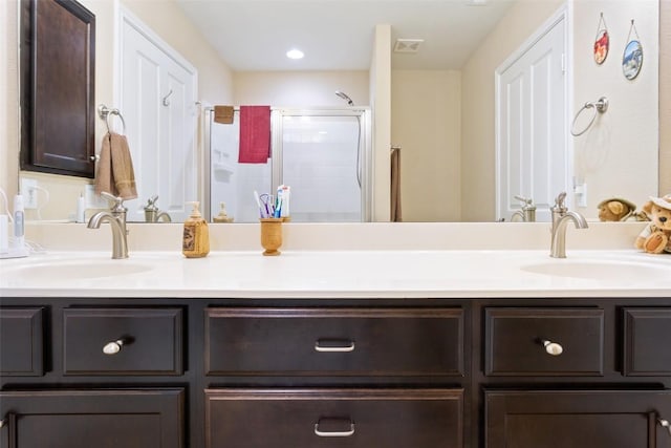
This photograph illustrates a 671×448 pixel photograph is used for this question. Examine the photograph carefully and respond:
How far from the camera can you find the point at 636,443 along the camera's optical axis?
0.69 m

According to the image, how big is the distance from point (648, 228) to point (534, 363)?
919 mm

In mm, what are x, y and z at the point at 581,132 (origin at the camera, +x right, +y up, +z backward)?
(924, 343, -1265)

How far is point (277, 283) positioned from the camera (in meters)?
0.74

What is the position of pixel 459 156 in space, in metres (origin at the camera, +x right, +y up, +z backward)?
(0.47, 0.25, -1.27)

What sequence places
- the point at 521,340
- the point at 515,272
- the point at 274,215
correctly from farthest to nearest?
the point at 274,215, the point at 515,272, the point at 521,340

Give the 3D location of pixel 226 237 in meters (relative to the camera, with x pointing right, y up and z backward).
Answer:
(-0.40, -0.05, -1.25)

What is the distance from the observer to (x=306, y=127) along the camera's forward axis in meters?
1.25

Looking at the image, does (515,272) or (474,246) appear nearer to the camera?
(515,272)

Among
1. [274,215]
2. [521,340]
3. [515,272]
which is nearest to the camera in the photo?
[521,340]

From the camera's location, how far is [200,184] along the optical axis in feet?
4.10

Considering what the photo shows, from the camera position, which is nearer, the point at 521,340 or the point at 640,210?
the point at 521,340

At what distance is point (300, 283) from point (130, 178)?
3.00 ft

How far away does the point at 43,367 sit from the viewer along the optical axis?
0.68 m

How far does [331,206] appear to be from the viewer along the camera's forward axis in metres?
1.26

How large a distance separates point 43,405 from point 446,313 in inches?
32.9

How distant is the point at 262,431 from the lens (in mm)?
683

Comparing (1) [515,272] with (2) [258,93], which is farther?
(2) [258,93]

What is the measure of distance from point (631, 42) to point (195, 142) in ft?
5.47

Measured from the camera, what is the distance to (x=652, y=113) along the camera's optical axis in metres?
1.25

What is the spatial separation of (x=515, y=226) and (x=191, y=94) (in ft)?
4.29

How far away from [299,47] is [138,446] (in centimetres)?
127

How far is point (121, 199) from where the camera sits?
1.16m
